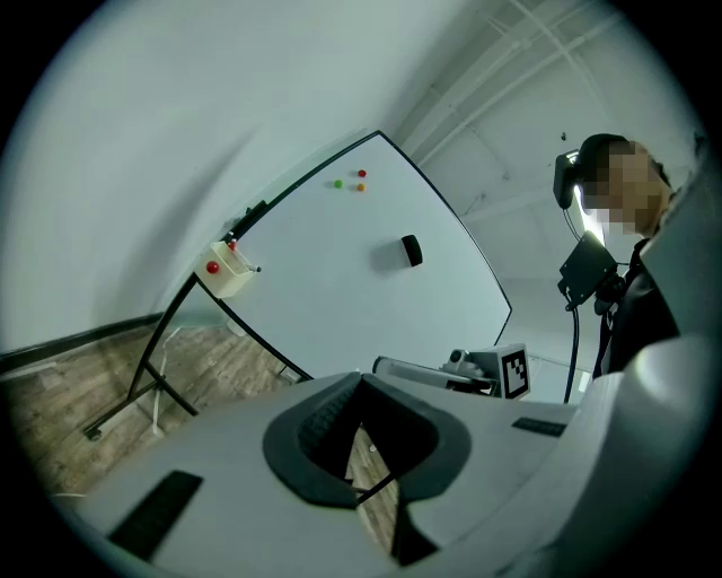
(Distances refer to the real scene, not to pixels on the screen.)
I'm wondering how far point x=408, y=152 is from point x=465, y=330. Round it. 243 cm.
I'm wondering how far point x=335, y=165 is from point x=296, y=368. Round it. 68 cm.
I'm wondering how far point x=211, y=341 is from point x=230, y=219. Round it. 106 cm.
